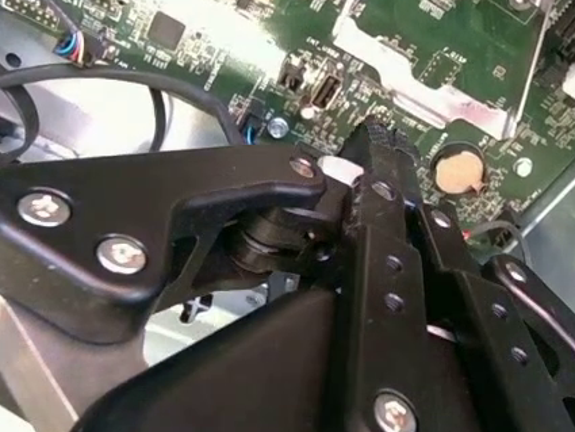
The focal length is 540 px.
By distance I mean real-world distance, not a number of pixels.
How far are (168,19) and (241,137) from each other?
0.048m

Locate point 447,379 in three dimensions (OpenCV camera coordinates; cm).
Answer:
(2.4, 2.5, 8.2)

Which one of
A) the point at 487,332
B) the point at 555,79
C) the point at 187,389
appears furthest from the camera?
the point at 555,79

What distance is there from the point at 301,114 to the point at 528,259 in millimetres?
107

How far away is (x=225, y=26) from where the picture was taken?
0.614ft

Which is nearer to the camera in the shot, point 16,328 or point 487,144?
point 16,328

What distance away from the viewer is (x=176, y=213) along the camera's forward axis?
0.281 ft

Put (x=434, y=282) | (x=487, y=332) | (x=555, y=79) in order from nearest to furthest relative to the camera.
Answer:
(x=487, y=332) < (x=434, y=282) < (x=555, y=79)

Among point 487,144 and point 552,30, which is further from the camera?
point 487,144

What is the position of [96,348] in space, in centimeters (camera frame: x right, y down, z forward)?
(-2.4, 1.7, 7.1)

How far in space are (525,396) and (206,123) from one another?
0.177 metres

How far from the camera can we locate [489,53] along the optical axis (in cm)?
18.5

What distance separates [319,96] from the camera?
0.614ft

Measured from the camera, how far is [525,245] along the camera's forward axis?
20.7 cm

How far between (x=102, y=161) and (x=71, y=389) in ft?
0.118

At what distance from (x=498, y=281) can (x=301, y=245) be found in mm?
43

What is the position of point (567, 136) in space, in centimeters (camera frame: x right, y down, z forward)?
(11.1, -3.1, 20.2)

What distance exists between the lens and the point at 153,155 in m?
0.095

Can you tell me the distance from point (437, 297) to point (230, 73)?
0.416ft

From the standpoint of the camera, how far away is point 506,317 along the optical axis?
91mm

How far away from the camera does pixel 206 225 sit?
9.7 cm

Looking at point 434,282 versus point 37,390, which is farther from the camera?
point 434,282

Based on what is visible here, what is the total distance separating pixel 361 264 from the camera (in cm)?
8.7
